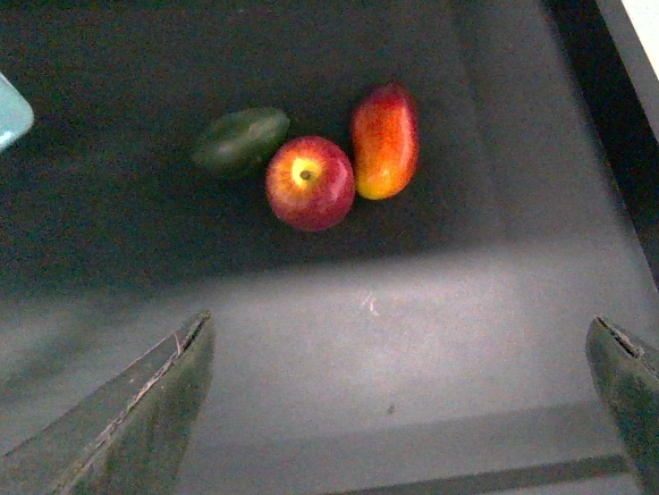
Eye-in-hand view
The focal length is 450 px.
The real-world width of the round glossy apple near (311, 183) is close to 2.8 inches.
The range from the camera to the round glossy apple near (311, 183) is 14.3 inches.
